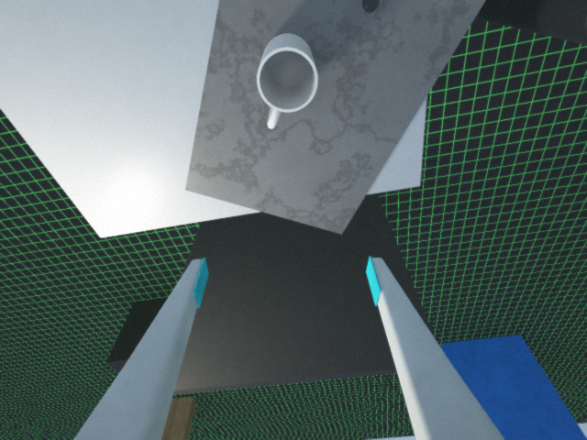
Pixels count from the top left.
Give the depth of the mug at 286,75 relative to the camera. In cm, please. Leave out the unit. Answer: 40.8
Can you tell if the point at 2,229 is closer to the camera than the point at 313,181? Answer: No.
How much distance separates the camera from the point at 399,94? In cm, please. Leave out the unit. Answer: 42.9
What's the straight distance from the point at 313,181 over to the mug at 286,75? In cm, please. Leave out the unit. Answer: 17.1
Depth to the point at 239,219, please. In cm, please. Leave out the unit. Answer: 106.0
quick check: the point at 100,342 or the point at 336,247 closer to cam? Answer: point at 336,247
how far away is the point at 399,94 from the point at 239,219
In cm, please. Leave out the unit. Answer: 73.3
I want to know how far the point at 580,81 is from the camera. In cm, please. Leave out the unit. Answer: 123.4
